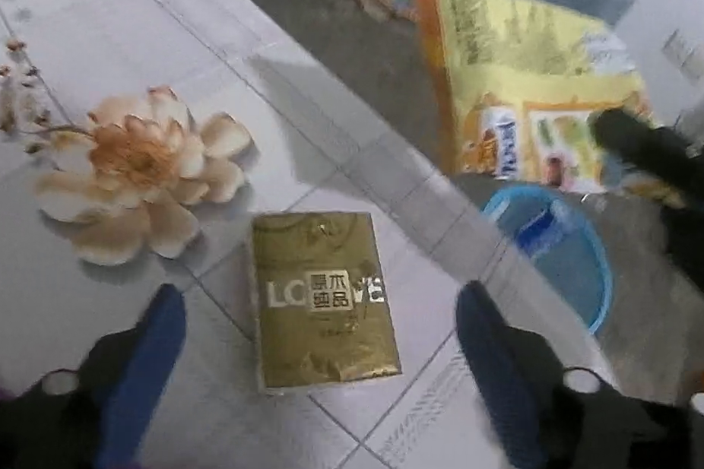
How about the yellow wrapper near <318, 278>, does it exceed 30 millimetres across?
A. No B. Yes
B.
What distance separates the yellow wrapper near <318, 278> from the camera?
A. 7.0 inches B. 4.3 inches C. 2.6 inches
A.
